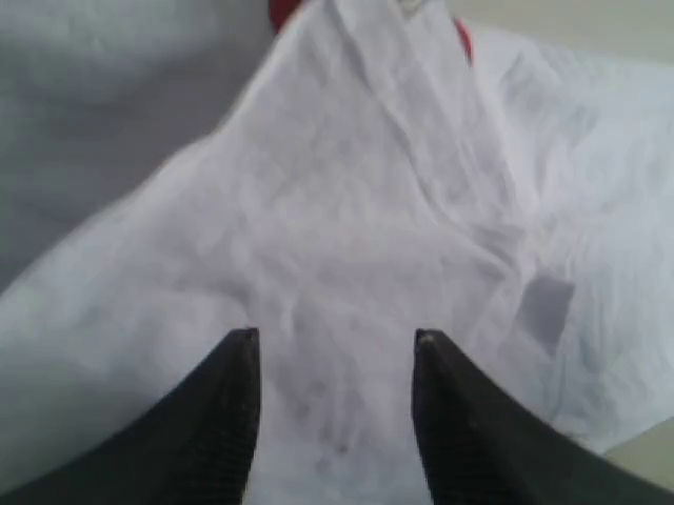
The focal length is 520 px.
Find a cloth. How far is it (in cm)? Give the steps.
Pixel: (344, 216)
Opposite edges: (50, 252), (537, 252)
Apparent span = 537 − 50 = 487 px
True span ≈ 18.7 cm
Distance = focal length × true span ÷ apparent span = 520 × 18.7 ÷ 487 = 20.0 cm
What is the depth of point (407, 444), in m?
0.217
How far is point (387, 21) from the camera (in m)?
0.167
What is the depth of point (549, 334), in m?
0.225
